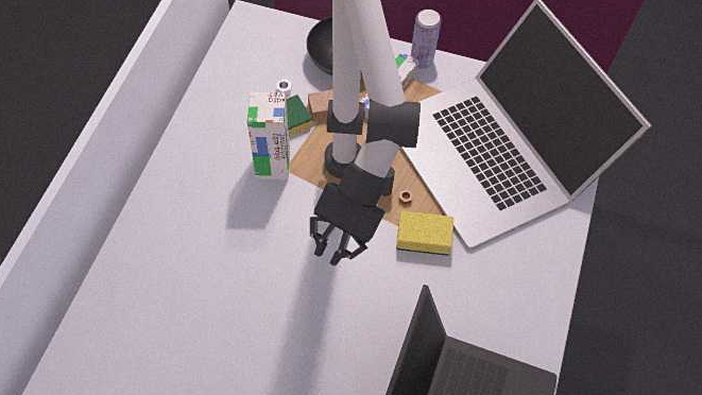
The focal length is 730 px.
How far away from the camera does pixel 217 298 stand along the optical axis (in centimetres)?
137.0

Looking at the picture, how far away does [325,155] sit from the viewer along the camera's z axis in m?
1.499

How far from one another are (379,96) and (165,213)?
65.7cm

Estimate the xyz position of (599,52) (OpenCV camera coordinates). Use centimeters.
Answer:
(61.7, -36.0, 188.1)

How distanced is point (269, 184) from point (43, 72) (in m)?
1.588

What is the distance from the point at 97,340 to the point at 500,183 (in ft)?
2.759

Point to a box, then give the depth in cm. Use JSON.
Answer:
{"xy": [269, 135], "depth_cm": 137.1}

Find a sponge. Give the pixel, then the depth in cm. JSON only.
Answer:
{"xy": [425, 233], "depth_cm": 140.8}

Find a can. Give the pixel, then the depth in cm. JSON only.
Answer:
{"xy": [426, 37], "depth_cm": 157.5}

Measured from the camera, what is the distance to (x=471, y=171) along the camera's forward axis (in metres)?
1.515

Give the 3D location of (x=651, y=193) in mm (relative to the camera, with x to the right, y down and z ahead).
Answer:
(989, -11, 2484)

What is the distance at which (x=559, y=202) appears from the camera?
148.3 centimetres

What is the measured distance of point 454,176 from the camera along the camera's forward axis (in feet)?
4.945

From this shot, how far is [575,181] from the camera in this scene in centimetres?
147.1

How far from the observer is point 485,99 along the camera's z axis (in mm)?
1609

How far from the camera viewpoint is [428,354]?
124.6 cm
